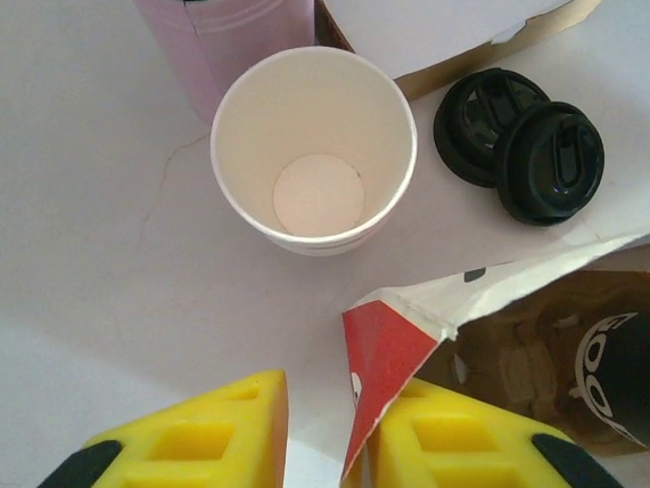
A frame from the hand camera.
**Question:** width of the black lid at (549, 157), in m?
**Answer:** Best guess: 0.081 m.

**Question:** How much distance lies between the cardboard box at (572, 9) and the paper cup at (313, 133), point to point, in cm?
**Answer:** Looks like 23.3 cm.

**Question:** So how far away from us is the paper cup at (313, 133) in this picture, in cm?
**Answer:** 26.5 cm from the camera.

